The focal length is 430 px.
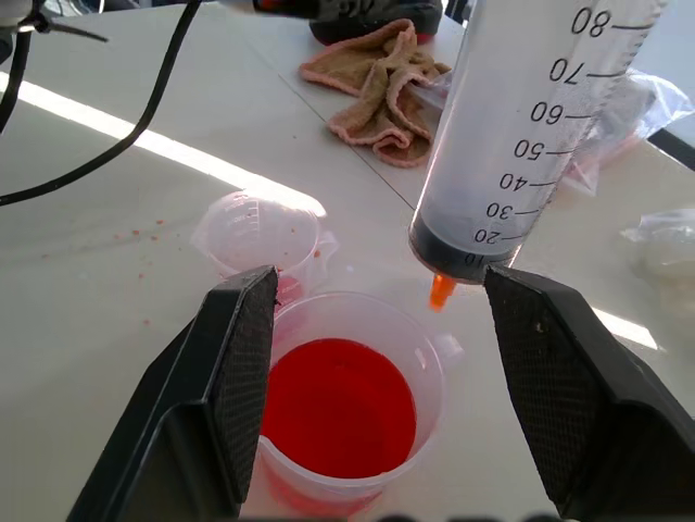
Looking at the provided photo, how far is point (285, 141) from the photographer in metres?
0.479

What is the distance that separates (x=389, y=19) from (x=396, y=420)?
1.941 ft

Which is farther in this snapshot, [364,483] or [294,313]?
[294,313]

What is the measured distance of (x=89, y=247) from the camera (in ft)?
1.128

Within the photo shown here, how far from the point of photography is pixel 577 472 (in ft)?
0.211

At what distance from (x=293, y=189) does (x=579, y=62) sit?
13.39 inches

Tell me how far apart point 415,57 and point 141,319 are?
505 millimetres

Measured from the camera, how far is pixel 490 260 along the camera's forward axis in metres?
0.154

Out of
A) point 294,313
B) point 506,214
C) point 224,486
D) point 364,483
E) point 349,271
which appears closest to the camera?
point 224,486

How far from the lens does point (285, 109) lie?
0.523 metres

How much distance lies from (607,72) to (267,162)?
14.85 inches

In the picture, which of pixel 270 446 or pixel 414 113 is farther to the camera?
pixel 414 113

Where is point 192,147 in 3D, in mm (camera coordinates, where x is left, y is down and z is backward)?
(155, -116, -446)

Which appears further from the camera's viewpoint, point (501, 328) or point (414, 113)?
point (414, 113)

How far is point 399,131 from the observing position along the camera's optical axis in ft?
1.527

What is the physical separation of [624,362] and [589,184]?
446 millimetres

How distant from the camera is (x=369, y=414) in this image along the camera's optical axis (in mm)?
238

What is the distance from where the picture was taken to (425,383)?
22.5 cm

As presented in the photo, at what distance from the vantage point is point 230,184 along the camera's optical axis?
417mm

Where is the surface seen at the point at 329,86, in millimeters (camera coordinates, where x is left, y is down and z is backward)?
(17, -229, -571)

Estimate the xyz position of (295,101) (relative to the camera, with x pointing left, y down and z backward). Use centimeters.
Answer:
(5.8, -19.7, -53.8)

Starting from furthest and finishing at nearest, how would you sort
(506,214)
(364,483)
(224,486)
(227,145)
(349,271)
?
1. (227,145)
2. (349,271)
3. (364,483)
4. (506,214)
5. (224,486)
